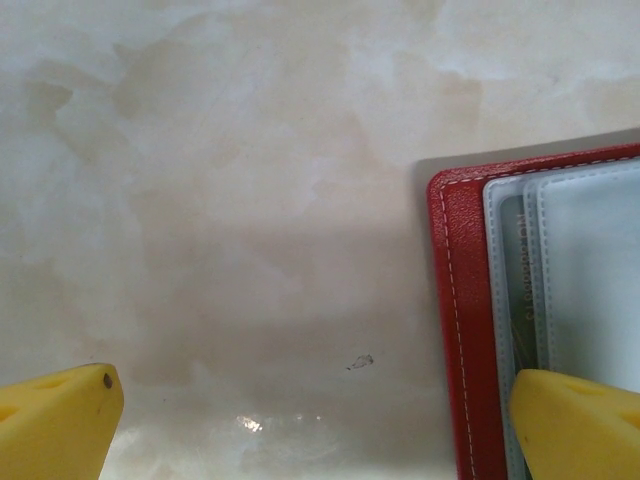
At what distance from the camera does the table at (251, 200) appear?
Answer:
The table at (251, 200) sits about 103 mm away.
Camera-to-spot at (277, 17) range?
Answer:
Its depth is about 99 mm.
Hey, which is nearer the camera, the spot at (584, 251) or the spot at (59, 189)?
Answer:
Should be the spot at (584, 251).
